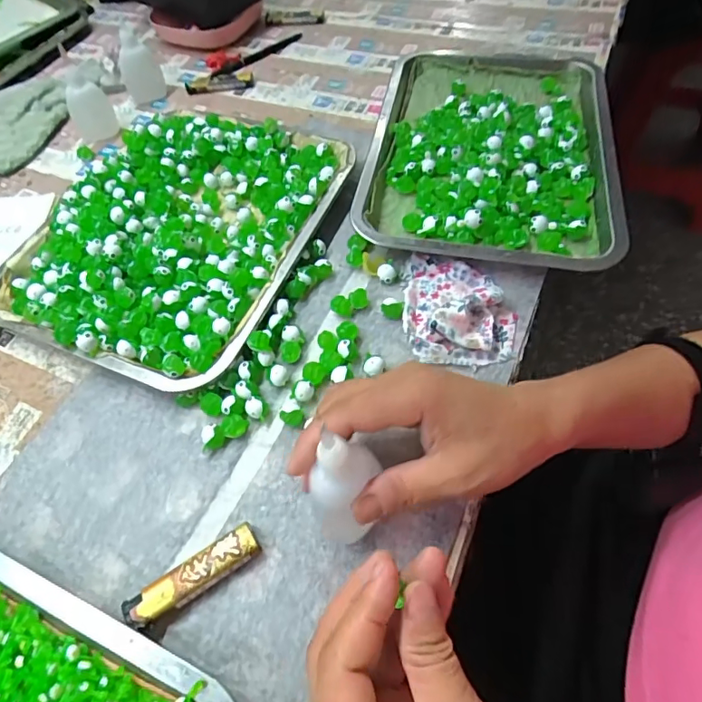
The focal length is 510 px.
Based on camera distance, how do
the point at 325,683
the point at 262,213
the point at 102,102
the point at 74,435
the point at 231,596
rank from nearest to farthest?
the point at 325,683, the point at 231,596, the point at 74,435, the point at 262,213, the point at 102,102

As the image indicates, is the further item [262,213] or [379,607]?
[262,213]

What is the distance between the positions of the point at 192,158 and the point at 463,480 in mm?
392

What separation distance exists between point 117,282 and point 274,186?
6.36 inches

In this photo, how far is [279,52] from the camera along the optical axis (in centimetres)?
58.5

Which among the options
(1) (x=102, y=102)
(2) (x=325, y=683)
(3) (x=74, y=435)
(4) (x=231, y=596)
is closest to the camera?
(2) (x=325, y=683)

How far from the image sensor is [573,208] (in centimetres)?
43.1

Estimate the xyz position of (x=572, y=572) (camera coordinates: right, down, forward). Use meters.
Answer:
(0.153, 0.153, 0.378)

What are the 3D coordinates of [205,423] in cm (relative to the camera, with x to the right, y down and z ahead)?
(-10.2, 5.0, 35.1)

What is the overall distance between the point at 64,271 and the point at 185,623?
0.28 m

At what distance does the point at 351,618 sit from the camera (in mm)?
214

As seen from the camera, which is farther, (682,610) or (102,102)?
(102,102)

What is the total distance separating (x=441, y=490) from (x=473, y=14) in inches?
21.97

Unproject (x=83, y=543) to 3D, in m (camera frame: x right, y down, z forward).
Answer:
(-0.166, 0.119, 0.311)

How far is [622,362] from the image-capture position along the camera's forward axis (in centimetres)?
33.9

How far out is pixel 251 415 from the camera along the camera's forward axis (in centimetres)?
34.7

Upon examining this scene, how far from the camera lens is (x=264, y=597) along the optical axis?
0.957 feet

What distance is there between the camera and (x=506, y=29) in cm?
56.4

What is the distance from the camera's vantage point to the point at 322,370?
0.36 meters

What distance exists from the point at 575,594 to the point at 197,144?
0.49 metres

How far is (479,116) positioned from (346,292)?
22.6cm

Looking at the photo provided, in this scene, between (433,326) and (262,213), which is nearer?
(433,326)

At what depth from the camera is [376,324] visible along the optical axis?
38.9cm
